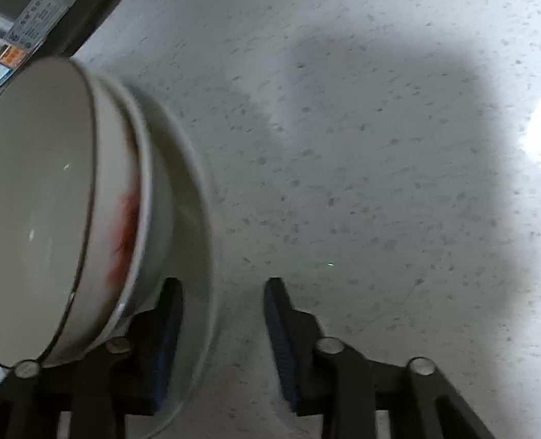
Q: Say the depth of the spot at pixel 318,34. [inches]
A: 5.0 in
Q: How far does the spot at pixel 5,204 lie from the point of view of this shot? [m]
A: 0.108 m
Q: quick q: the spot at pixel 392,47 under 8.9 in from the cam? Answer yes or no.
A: yes
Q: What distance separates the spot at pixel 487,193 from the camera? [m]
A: 0.100 m
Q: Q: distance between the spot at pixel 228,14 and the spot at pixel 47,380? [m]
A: 0.179 m
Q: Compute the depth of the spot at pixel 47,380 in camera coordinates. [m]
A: 0.057 m
